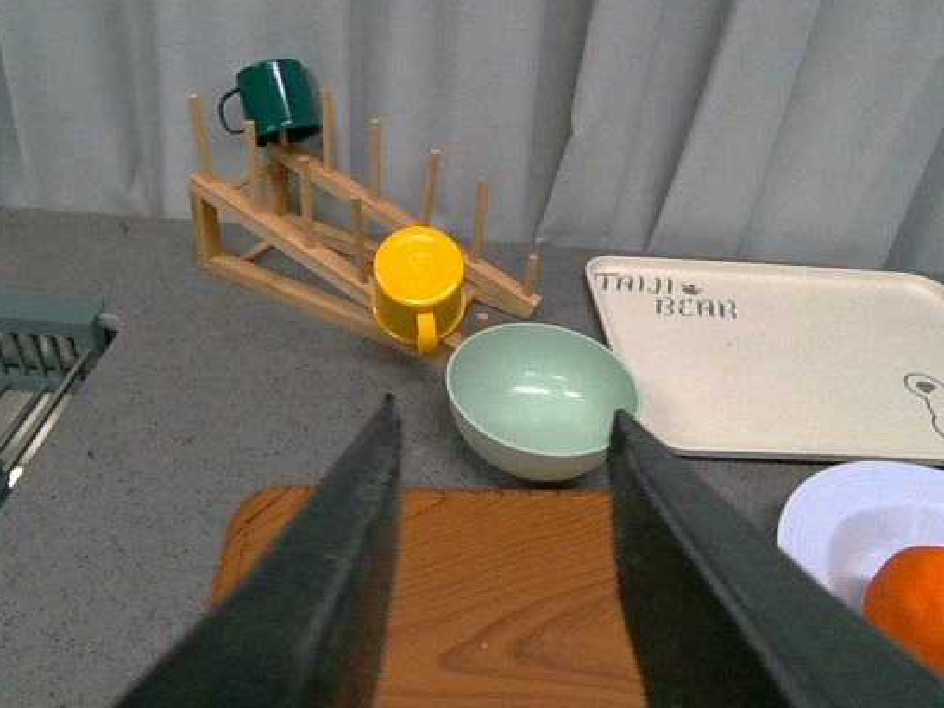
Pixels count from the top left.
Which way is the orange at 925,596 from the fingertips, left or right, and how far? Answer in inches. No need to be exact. Right: 10in
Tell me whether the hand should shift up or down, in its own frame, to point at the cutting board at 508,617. Down
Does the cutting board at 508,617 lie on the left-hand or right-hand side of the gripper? Right
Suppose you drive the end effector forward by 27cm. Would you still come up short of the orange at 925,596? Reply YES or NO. NO
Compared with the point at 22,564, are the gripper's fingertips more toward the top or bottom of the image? Top
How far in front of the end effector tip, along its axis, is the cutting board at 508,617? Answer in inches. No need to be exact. 7in
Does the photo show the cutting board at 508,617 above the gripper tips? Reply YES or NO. NO
